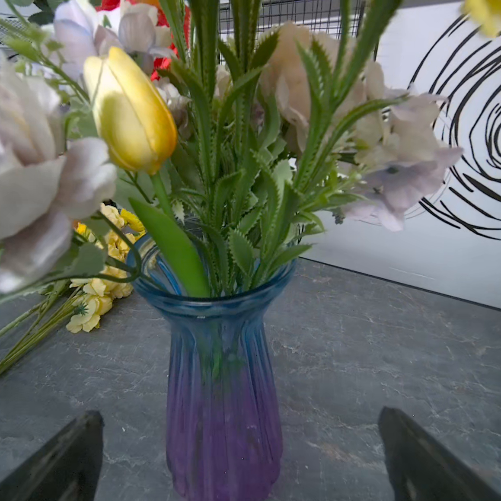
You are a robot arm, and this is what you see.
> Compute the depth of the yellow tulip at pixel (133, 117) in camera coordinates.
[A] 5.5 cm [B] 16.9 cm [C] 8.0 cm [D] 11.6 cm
[D]
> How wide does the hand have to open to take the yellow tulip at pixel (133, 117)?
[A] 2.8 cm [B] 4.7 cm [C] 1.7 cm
[A]
